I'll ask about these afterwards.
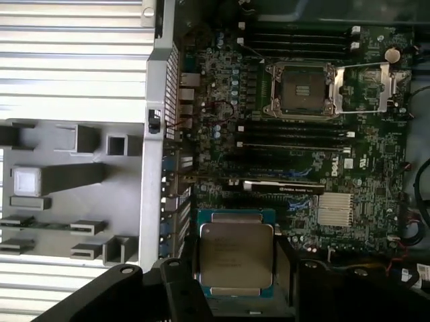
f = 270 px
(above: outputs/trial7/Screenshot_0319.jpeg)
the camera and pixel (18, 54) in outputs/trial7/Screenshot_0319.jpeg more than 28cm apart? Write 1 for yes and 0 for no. 1
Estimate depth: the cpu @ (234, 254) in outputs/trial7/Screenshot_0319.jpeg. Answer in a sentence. Relative to the camera, the cpu @ (234, 254) in outputs/trial7/Screenshot_0319.jpeg sits at a depth of 15.6cm.
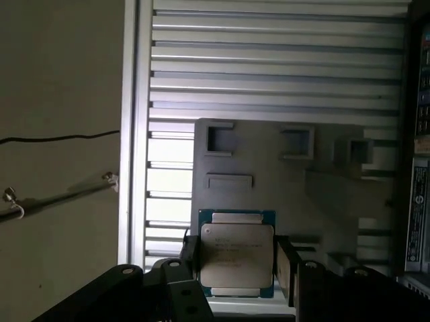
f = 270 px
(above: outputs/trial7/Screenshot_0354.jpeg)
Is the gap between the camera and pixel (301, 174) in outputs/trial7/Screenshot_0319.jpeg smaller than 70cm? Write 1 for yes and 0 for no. 1
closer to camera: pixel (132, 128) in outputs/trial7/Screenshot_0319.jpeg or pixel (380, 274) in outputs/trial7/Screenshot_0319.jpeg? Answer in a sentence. Of pixel (132, 128) in outputs/trial7/Screenshot_0319.jpeg and pixel (380, 274) in outputs/trial7/Screenshot_0319.jpeg, the one in front from the camera's view is pixel (380, 274) in outputs/trial7/Screenshot_0319.jpeg.
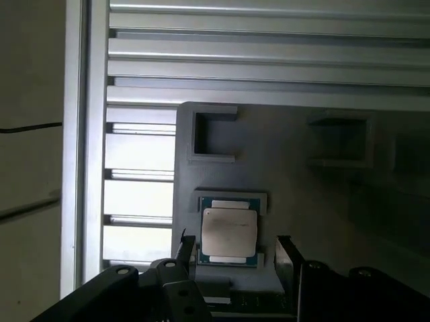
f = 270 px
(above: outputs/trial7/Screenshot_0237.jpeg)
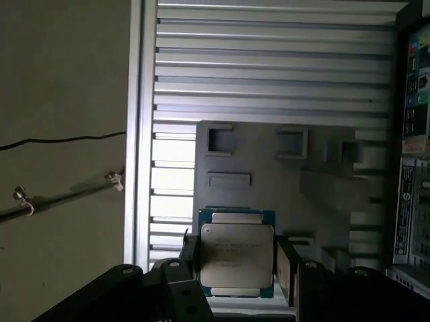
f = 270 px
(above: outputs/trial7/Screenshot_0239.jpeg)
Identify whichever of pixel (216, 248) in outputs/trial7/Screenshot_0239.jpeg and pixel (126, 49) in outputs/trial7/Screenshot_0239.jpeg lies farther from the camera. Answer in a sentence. Of the pair pixel (216, 248) in outputs/trial7/Screenshot_0239.jpeg and pixel (126, 49) in outputs/trial7/Screenshot_0239.jpeg, the one farther out is pixel (126, 49) in outputs/trial7/Screenshot_0239.jpeg.
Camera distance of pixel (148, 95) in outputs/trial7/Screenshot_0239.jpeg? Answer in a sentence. Looking through the camera, pixel (148, 95) in outputs/trial7/Screenshot_0239.jpeg is about 36.9cm away.
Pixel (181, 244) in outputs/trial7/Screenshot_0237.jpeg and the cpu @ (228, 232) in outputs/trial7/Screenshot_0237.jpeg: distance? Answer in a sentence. The estimated distance from the cpu @ (228, 232) in outputs/trial7/Screenshot_0237.jpeg to pixel (181, 244) in outputs/trial7/Screenshot_0237.jpeg is 7.1cm.
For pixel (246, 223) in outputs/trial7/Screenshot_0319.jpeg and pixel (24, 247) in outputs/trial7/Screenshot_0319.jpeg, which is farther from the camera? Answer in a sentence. Looking at pixel (246, 223) in outputs/trial7/Screenshot_0319.jpeg and pixel (24, 247) in outputs/trial7/Screenshot_0319.jpeg, the one further back is pixel (24, 247) in outputs/trial7/Screenshot_0319.jpeg.
